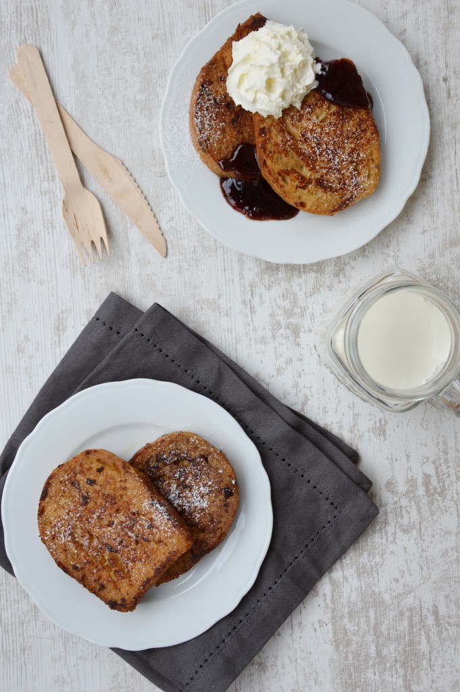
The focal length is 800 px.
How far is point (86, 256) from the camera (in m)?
0.564
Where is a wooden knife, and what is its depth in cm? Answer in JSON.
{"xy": [107, 173], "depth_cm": 55.7}
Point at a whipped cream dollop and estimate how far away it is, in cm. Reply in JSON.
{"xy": [271, 69], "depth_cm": 50.0}
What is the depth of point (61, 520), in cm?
52.5
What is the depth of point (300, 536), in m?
0.549
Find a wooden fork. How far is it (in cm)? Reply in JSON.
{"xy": [61, 152], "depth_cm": 55.5}
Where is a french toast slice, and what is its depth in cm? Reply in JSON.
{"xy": [221, 107], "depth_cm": 52.8}
